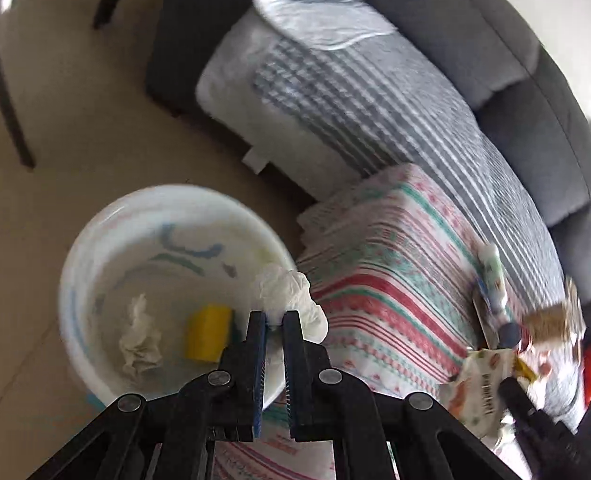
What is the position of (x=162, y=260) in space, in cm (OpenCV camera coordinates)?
(-14.9, 2.3, 30.4)

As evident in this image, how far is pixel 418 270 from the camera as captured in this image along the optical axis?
327 millimetres

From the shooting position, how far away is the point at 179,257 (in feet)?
1.01

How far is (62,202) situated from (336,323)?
53.5cm

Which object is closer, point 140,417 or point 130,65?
point 140,417

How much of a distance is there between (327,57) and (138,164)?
0.43 meters

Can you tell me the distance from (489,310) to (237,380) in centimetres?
44.6

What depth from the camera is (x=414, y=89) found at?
1.449ft

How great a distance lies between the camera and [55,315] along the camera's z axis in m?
0.36

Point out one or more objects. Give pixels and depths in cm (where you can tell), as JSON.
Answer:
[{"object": "crumpled white tissue", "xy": [294, 296], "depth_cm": 12.4}, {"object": "crumpled paper", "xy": [139, 346], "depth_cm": 27.0}, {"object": "white bin", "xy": [94, 234], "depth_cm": 17.1}, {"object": "tube", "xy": [493, 272], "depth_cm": 39.9}, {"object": "wrapper", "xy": [479, 386]}, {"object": "striped cover", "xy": [379, 106], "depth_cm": 42.2}]

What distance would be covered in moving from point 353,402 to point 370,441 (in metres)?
0.01

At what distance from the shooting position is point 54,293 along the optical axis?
369 mm

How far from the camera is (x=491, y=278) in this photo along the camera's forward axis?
15.80 inches

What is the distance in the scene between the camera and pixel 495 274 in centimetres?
39.7

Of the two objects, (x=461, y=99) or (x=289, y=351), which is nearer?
(x=289, y=351)

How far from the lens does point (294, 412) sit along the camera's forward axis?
70 mm

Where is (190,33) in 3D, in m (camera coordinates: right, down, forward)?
(-0.193, -0.400, 0.432)

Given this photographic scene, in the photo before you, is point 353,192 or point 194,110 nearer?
point 353,192
